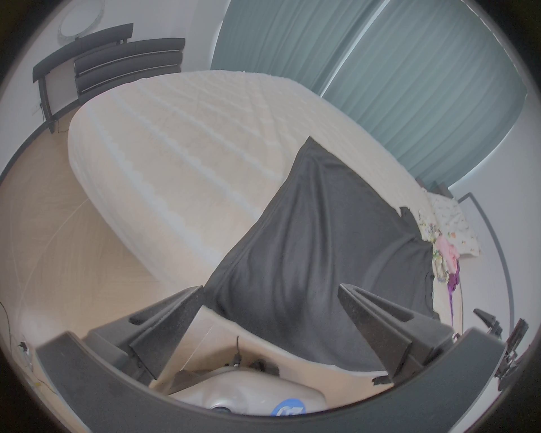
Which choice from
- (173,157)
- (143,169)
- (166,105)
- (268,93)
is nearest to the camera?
(143,169)

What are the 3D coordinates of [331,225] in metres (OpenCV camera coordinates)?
(0.097, 0.014, 0.222)

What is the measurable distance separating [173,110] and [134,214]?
0.246 m

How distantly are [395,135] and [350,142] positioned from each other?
1.199m

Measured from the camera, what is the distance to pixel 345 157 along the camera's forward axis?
407mm

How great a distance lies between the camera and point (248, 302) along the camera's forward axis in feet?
0.441

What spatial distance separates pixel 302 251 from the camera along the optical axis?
0.578 feet

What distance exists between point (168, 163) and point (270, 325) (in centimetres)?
23.7

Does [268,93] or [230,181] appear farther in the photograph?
[268,93]

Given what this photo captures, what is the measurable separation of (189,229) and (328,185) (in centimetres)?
24.6

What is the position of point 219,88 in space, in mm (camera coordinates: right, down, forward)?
(-160, -411, 361)

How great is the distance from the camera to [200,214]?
0.158 m

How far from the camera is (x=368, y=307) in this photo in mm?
57

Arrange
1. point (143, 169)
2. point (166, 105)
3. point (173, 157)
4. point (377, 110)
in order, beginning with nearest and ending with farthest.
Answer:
point (143, 169)
point (173, 157)
point (166, 105)
point (377, 110)

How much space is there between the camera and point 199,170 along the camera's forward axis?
185 millimetres

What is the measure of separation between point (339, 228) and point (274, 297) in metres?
0.154

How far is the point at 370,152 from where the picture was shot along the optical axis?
61.2cm

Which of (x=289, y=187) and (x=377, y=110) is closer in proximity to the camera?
(x=289, y=187)

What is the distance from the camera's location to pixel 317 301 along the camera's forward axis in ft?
0.491

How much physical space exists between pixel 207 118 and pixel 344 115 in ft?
3.747

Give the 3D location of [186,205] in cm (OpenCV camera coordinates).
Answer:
(-9.7, -1.4, 15.6)

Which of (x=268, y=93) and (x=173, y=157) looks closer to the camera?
(x=173, y=157)

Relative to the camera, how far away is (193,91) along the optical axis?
0.300m
